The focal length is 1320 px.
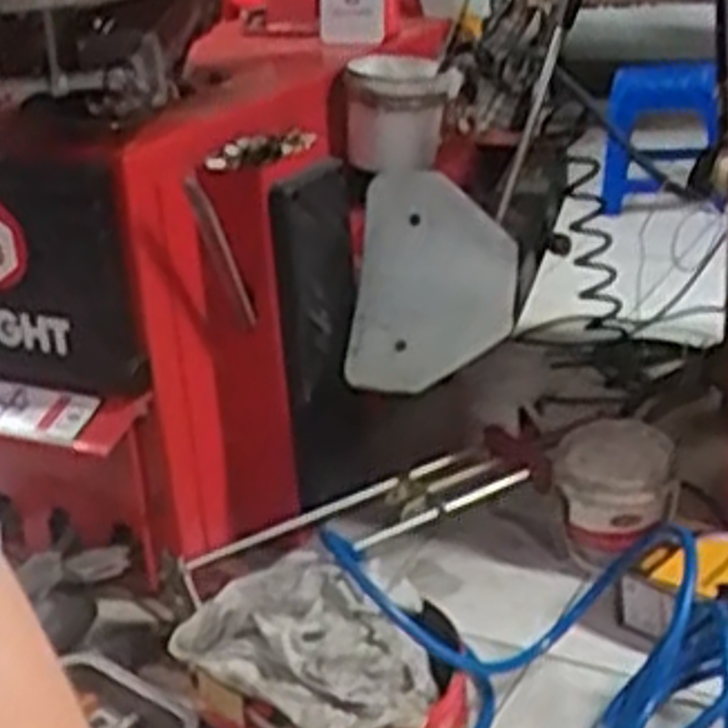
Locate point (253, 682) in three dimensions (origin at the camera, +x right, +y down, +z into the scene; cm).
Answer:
(-9.5, 27.2, 111.9)

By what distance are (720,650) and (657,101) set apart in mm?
1163

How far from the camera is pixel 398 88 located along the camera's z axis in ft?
4.64

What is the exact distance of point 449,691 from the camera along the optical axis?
3.927ft

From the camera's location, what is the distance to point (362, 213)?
1359mm

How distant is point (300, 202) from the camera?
1.28 m

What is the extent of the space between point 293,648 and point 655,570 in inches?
15.04

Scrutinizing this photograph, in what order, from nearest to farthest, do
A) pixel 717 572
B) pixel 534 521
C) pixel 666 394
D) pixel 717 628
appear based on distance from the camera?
1. pixel 717 628
2. pixel 717 572
3. pixel 534 521
4. pixel 666 394

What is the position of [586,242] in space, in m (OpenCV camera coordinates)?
(0.276, -0.152, 1.657)

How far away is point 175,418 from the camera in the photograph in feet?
4.30

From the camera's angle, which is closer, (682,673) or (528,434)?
(682,673)

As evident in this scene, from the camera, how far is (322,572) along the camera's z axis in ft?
4.23

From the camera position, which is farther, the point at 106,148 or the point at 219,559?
the point at 219,559

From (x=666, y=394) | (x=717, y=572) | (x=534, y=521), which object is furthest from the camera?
(x=666, y=394)

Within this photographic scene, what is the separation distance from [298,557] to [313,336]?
22.4 cm

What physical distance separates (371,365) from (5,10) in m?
0.48

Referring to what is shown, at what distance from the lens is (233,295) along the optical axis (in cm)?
129.9

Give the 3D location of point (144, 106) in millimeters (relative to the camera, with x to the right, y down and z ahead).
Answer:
(-197, -231, 1172)

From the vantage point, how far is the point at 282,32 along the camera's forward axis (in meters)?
1.59

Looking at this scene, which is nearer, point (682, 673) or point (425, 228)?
point (682, 673)

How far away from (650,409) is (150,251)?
2.451 ft

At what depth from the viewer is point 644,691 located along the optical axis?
1.20 meters

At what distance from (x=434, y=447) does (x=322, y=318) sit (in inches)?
10.02
